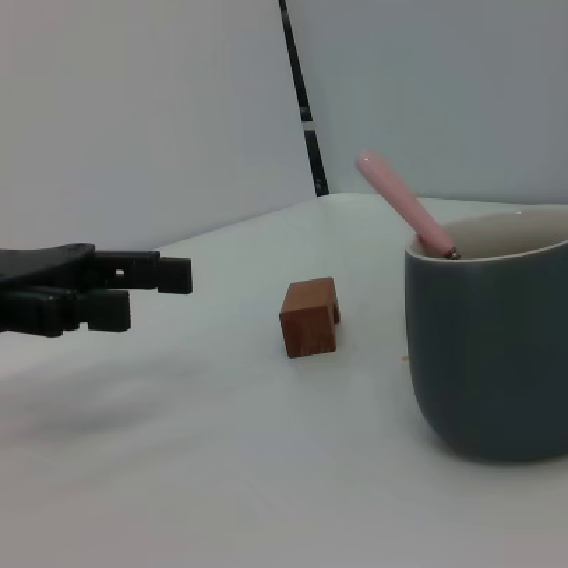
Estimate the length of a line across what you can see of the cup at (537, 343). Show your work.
Actual size ≈ 10.9 cm
Endpoints: (519, 210), (554, 458)
Size in pixels = √((554 − 519)² + (458 − 210)²) = 250 px
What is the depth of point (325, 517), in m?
0.339
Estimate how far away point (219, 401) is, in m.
0.475
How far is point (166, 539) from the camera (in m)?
0.346
